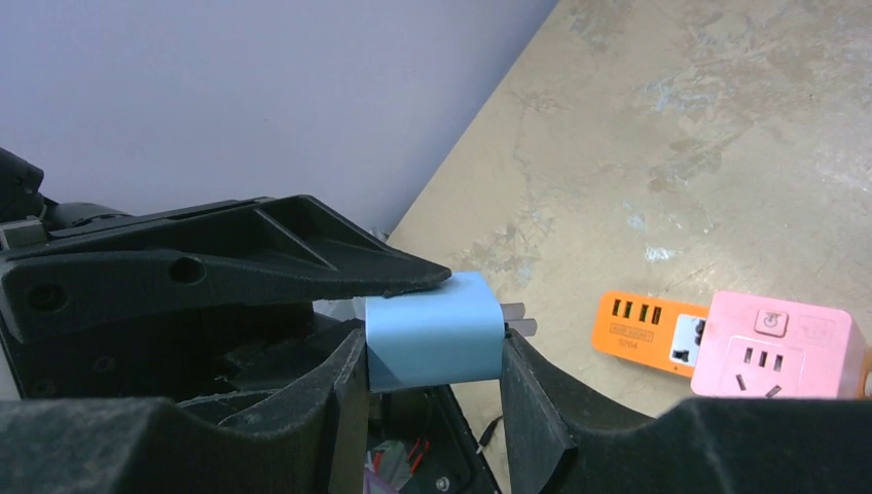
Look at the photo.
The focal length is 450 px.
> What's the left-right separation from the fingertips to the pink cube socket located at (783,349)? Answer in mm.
Approximately 167 millimeters right.
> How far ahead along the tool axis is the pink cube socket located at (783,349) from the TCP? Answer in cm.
3.1 centimeters ahead.
